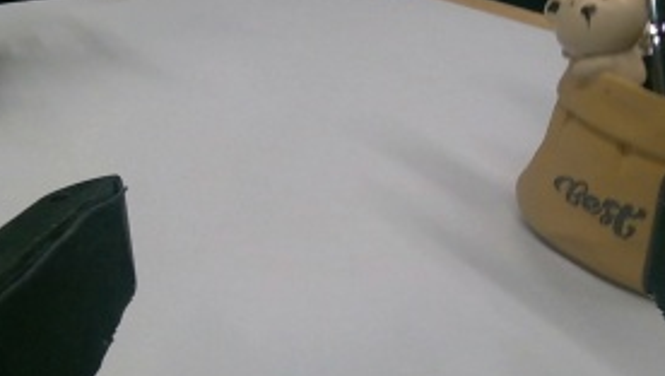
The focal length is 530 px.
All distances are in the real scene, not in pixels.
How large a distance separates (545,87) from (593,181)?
7.30 inches

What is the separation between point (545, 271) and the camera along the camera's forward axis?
20.5cm

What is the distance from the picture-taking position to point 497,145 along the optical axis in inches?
11.19

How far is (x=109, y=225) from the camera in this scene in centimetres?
8.0

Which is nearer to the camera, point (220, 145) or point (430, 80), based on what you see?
point (220, 145)

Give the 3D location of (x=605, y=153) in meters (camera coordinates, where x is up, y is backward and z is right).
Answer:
(0.012, -0.175, 0.093)

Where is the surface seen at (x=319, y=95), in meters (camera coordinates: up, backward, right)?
(0.061, -0.339, -0.009)

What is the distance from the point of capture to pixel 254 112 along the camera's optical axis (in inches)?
12.59

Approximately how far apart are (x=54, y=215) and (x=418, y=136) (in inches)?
9.38

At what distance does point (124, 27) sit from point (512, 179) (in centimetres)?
36.2

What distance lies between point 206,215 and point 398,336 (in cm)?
10.3

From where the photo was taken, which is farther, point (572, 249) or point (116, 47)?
point (116, 47)

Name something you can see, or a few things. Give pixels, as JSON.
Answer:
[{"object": "holder", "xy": [661, 177]}]

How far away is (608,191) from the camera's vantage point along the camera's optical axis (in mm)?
179

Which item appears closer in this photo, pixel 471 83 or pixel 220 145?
pixel 220 145

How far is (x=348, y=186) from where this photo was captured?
253 mm

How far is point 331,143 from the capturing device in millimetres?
288

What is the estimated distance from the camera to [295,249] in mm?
217
